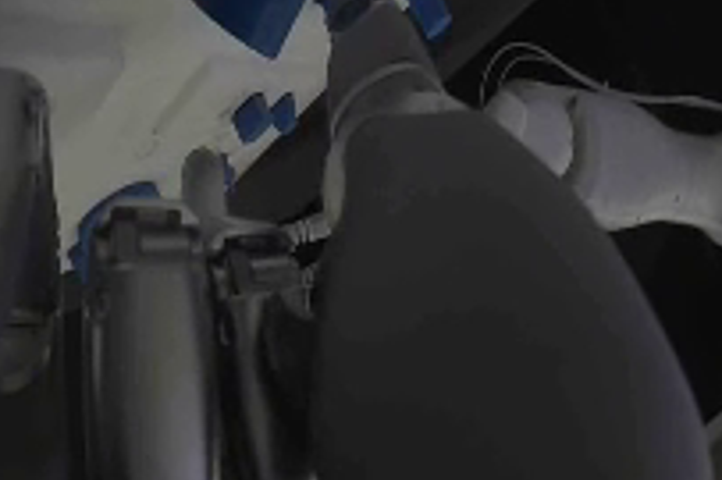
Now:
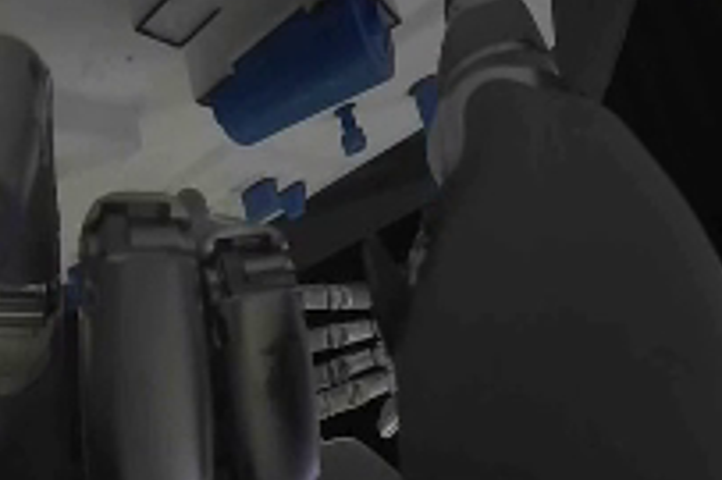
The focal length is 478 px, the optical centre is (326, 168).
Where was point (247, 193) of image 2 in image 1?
[237, 115]
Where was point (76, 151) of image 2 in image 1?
[61, 79]
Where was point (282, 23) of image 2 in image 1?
out of view
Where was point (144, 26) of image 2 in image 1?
out of view
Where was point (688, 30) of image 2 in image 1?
out of view
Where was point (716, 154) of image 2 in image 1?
[685, 4]
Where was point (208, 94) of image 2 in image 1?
out of view
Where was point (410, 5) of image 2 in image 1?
out of view
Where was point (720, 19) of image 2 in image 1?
out of view
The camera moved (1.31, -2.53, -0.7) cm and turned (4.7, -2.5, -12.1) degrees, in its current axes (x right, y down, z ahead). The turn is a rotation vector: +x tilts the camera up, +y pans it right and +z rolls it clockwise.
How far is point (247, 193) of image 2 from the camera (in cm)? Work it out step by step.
Match in image 1: (237, 115)
Lens distortion: too large to triangulate
Depth by eye ~ 29.6 cm
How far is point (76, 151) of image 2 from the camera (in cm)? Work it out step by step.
Match in image 1: (61, 79)
Lens distortion: too large to triangulate
Depth by eye ~ 16.3 cm
